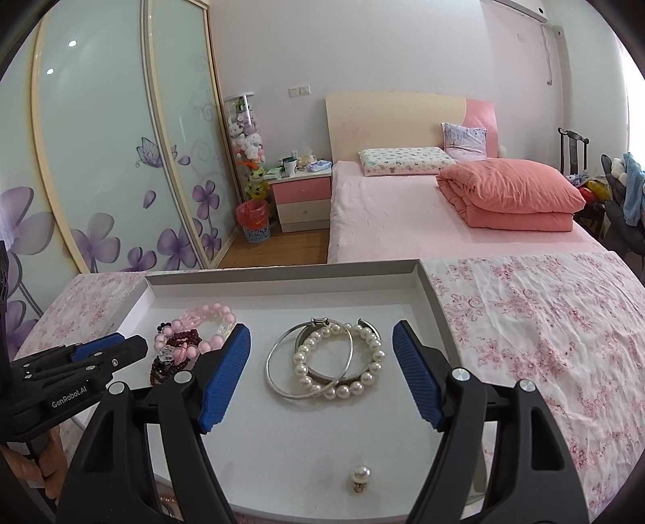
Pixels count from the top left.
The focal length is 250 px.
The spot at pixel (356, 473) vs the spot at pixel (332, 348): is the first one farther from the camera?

No

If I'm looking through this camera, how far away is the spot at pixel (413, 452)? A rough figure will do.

Around 111 millimetres

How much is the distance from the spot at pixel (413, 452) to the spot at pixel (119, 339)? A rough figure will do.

Around 240 millimetres

